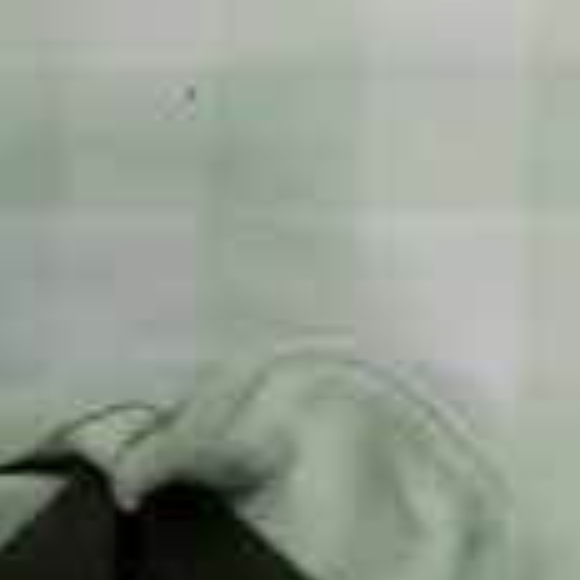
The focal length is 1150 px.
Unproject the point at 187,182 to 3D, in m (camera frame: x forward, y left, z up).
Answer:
(0.292, 0.026, 0.027)

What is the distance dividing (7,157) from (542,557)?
16.4 cm

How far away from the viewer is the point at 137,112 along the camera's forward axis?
0.969 ft

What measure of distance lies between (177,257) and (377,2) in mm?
82

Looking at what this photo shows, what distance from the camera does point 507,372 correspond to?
10.97 inches

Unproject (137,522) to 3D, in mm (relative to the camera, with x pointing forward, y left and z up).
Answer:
(179, 24, -36)

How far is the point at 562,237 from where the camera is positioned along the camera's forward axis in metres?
0.282

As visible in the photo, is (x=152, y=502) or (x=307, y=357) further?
(x=307, y=357)

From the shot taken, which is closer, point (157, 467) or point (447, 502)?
point (157, 467)

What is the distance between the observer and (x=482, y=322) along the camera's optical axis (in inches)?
11.06

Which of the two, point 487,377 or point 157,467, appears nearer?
point 157,467

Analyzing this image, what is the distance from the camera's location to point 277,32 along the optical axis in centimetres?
29.5

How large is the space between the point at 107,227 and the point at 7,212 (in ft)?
0.091

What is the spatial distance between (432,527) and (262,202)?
88 millimetres

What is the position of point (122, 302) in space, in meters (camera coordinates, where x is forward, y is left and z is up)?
(0.289, 0.042, -0.003)

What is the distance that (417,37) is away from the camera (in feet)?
0.960

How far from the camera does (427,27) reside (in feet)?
0.962

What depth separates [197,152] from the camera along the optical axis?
0.960ft

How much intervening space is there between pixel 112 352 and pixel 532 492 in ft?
0.343

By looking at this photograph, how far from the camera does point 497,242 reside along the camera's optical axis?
0.929ft

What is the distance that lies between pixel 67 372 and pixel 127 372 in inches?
0.62
